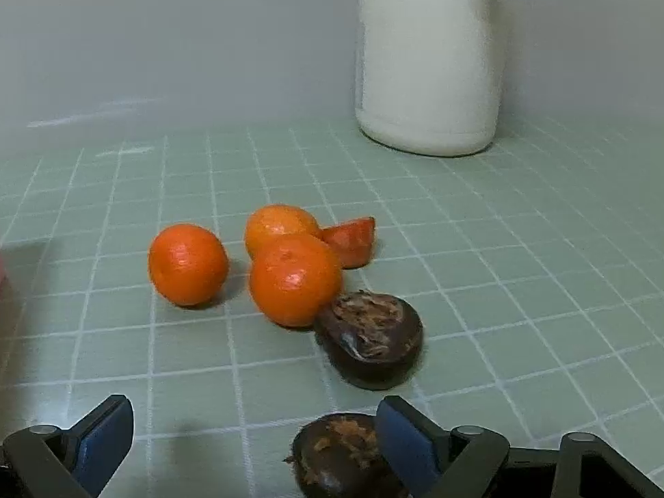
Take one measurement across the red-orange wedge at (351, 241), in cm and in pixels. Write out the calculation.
True span: about 2.6 cm
Opposite edges: (346, 222), (359, 268)
Span in pixels = sqrt((359 - 346)^2 + (268 - 222)^2) = 48 px
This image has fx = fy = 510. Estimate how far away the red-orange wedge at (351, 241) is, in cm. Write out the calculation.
Depth = focal length * true span / span in pixels = 510 * 2.6 / 48 = 27.6 cm
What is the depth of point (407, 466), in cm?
11.6
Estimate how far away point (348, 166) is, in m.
0.382
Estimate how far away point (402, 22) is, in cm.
34.0
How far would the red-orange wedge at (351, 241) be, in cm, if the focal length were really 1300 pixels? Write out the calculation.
Depth = focal length * true span / span in pixels = 1300 * 2.6 / 48 = 70.4 cm
